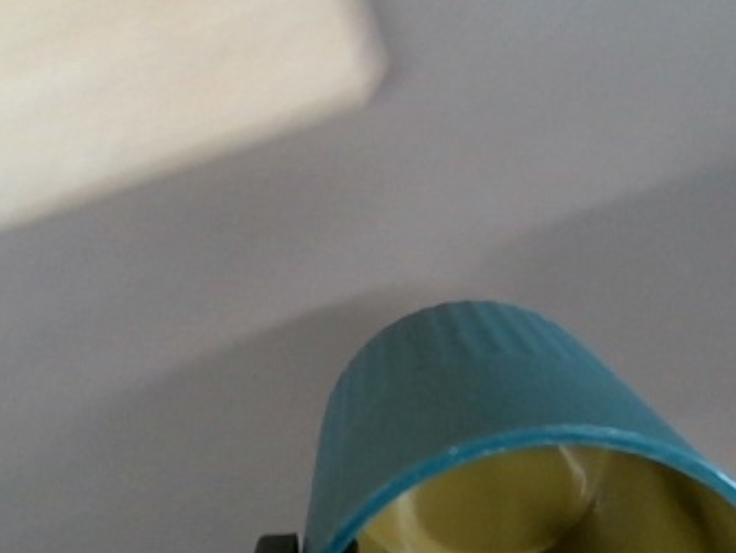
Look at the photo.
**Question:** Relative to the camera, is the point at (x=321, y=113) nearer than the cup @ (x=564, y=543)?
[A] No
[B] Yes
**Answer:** [A]

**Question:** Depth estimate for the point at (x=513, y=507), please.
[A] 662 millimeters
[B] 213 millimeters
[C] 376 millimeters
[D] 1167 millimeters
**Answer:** [B]

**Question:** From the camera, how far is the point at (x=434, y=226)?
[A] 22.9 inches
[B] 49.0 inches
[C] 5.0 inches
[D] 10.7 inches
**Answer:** [D]

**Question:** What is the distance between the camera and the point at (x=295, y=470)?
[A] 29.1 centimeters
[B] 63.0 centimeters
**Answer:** [A]

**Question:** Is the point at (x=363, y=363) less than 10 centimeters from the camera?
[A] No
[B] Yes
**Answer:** [A]

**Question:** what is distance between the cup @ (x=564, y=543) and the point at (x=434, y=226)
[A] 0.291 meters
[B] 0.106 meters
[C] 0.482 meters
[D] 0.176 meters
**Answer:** [B]

